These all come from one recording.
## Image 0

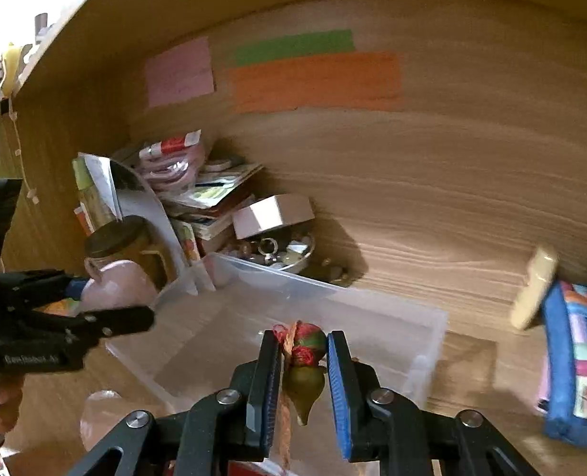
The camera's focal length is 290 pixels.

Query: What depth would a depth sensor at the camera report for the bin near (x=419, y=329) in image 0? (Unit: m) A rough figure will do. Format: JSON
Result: {"answer_m": 0.22}
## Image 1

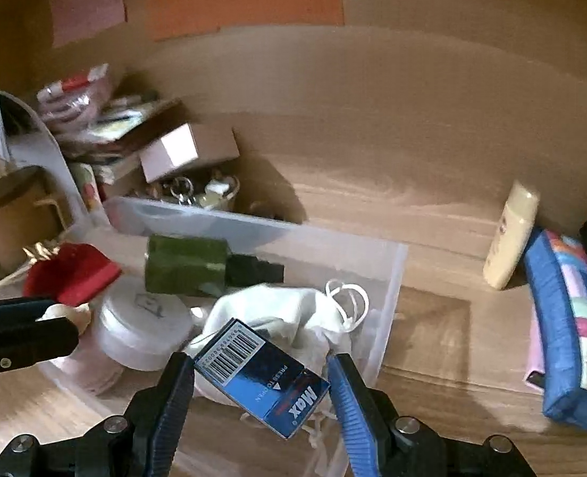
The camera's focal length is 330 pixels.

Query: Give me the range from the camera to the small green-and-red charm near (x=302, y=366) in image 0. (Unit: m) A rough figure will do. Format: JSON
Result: {"answer_m": 0.10}
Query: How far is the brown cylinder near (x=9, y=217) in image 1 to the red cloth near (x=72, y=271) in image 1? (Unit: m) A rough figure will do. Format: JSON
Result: {"answer_m": 0.13}
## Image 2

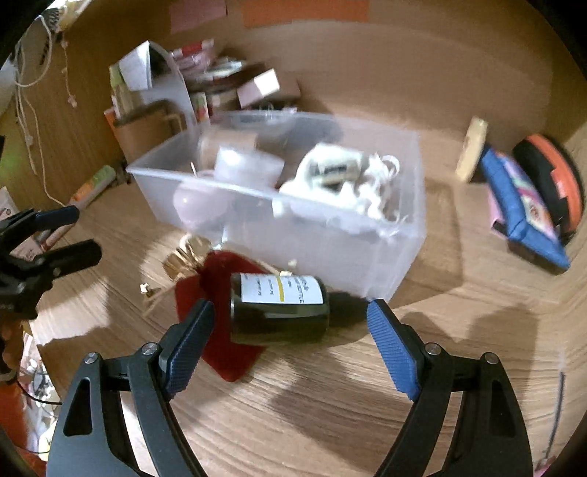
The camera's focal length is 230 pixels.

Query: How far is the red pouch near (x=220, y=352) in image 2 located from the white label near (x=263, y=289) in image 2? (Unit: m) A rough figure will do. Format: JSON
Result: {"answer_m": 0.05}
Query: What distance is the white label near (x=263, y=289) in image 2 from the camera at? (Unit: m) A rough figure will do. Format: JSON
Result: {"answer_m": 0.11}
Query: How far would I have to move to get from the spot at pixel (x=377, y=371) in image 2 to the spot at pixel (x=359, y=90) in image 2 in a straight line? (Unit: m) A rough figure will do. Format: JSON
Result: {"answer_m": 0.35}
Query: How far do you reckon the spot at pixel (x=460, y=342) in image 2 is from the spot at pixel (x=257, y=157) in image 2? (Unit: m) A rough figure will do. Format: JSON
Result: {"answer_m": 0.23}
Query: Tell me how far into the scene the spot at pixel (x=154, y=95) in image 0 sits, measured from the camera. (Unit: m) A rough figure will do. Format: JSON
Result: {"answer_m": 0.40}
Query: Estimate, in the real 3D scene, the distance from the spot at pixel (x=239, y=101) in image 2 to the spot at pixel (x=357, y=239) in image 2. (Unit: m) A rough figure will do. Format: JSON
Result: {"answer_m": 0.31}
